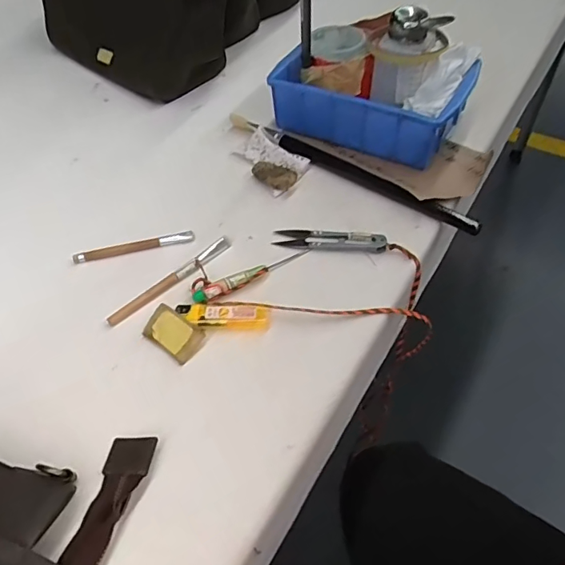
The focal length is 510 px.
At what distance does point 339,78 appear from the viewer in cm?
54.7

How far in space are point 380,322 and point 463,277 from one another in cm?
114.6

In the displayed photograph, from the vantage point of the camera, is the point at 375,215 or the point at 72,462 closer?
the point at 72,462

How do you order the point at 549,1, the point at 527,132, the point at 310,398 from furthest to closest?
the point at 527,132 → the point at 549,1 → the point at 310,398

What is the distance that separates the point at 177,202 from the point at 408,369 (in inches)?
59.41

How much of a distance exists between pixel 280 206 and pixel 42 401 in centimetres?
27.4

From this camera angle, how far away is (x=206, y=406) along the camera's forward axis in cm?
38.2

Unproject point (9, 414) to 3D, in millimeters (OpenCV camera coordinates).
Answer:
(-203, 98, 380)

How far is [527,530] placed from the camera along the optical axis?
1.774 ft

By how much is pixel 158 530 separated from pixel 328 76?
45.6 centimetres

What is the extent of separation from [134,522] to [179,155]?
1.237 feet

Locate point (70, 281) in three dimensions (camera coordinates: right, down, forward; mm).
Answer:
(-191, -1, 461)

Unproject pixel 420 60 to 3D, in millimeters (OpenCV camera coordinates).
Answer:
(142, -228, 525)

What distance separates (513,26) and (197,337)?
0.71m

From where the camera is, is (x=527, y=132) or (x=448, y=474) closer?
(x=448, y=474)

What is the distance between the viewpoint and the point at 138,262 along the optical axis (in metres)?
0.47

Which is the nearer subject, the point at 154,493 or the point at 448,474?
the point at 154,493

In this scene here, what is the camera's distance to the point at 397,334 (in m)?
0.51

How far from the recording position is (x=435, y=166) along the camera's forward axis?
0.53 meters

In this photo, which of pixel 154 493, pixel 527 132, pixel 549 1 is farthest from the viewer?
pixel 527 132

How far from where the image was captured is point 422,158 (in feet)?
1.72

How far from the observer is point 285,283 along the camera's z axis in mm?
441

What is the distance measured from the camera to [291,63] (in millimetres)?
557
